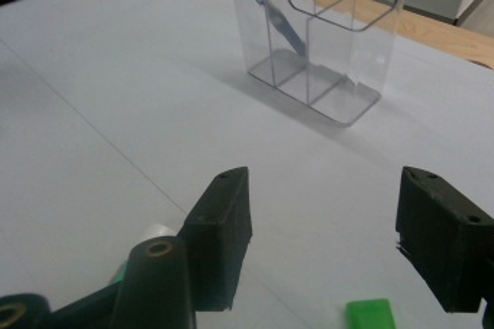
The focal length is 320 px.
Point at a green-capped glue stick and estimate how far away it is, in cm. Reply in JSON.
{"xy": [370, 315], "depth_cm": 16.3}
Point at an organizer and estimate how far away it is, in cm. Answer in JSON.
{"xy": [316, 42], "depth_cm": 22.5}
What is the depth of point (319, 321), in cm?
17.6
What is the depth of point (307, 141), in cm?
25.8
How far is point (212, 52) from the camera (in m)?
0.343
